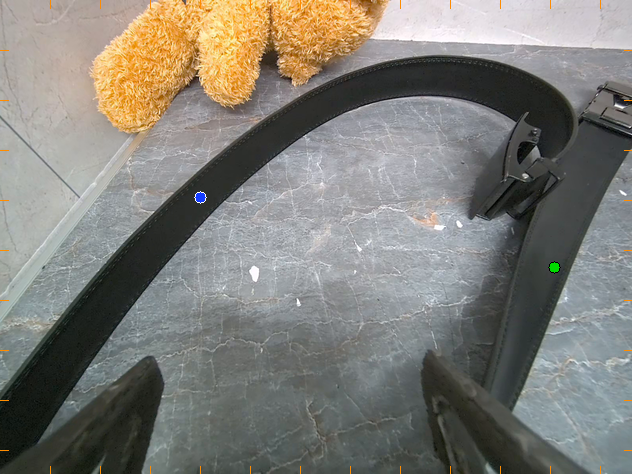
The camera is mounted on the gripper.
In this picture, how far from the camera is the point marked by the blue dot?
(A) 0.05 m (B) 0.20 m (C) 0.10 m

B

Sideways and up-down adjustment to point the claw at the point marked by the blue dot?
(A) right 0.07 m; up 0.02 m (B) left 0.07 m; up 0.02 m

B

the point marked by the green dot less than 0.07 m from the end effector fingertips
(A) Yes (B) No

B

